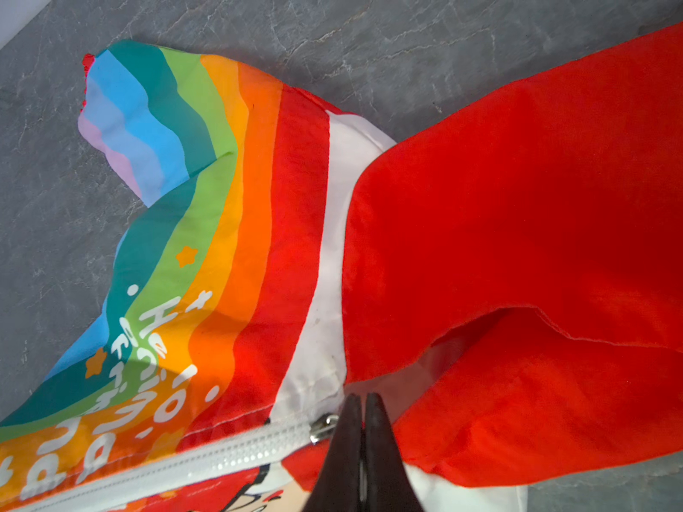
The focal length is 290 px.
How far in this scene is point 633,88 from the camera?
115 millimetres

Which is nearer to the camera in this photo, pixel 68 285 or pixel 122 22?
pixel 122 22

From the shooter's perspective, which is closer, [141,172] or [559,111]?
[559,111]

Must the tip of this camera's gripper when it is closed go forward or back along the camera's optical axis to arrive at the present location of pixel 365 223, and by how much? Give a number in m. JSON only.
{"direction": "forward", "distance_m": 0.062}

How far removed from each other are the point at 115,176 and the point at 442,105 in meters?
0.353

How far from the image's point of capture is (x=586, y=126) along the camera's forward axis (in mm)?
121

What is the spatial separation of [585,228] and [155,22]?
15.83 inches

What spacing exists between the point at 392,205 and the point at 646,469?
179 millimetres

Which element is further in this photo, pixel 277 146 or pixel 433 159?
pixel 277 146

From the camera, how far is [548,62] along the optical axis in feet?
0.488

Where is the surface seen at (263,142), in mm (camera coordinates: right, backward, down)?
(-49, -186, -69)

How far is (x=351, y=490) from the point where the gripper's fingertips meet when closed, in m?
0.036

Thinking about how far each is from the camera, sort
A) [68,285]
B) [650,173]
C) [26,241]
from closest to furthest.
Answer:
1. [650,173]
2. [68,285]
3. [26,241]

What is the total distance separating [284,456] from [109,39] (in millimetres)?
438

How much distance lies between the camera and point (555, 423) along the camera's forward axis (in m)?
0.121

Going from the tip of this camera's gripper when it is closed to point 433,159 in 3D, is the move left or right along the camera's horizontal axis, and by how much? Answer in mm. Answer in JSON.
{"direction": "right", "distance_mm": 43}

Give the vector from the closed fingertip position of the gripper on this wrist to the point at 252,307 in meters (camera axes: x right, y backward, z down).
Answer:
(-0.059, -0.084, -0.018)

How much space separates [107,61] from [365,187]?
1.040 ft

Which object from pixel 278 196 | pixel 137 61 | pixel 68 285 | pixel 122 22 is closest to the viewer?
pixel 278 196

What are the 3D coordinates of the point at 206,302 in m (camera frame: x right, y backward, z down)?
(-0.087, -0.196, 0.028)

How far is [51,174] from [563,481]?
596 millimetres

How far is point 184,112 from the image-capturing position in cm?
26.7

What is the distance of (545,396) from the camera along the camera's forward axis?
122 millimetres

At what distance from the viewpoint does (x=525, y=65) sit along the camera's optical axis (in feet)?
0.504

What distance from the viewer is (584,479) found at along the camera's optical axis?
0.149 m

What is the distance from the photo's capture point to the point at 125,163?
0.314 m

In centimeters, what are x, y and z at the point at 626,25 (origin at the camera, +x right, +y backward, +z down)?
(14.6, -13.3, -11.0)
